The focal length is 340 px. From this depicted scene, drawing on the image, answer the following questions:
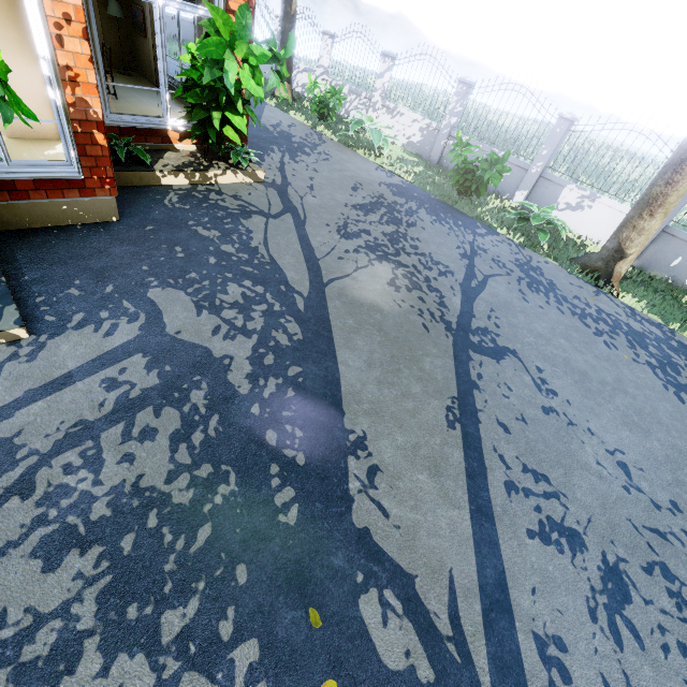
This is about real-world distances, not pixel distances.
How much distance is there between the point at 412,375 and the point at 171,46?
21685mm

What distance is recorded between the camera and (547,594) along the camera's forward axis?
103 inches

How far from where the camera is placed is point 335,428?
321 cm

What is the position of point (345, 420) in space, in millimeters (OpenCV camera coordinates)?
(16, 740, 3311)

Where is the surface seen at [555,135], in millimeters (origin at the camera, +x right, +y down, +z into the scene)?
(5704, -5589, 9242)

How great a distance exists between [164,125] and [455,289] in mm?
6029

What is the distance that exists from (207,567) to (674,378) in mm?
7017

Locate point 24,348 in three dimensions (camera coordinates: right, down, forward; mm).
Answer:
(-2811, 43, 3023)

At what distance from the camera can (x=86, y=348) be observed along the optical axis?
10.4 ft

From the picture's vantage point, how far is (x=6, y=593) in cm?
190

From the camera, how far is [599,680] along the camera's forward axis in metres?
2.29

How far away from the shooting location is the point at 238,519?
96.7 inches

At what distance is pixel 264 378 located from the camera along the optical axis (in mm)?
3439

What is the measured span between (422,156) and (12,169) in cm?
1163

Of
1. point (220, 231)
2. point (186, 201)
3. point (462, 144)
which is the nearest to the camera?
point (220, 231)

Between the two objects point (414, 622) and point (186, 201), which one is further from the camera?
point (186, 201)

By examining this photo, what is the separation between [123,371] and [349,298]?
284 cm

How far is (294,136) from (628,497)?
1146 centimetres

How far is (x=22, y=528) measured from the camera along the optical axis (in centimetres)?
212

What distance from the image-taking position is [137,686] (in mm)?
1773

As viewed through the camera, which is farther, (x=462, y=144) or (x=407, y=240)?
(x=462, y=144)

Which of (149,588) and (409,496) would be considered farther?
(409,496)

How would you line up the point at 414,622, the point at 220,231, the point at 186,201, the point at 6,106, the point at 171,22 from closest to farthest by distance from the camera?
the point at 414,622 < the point at 6,106 < the point at 220,231 < the point at 186,201 < the point at 171,22
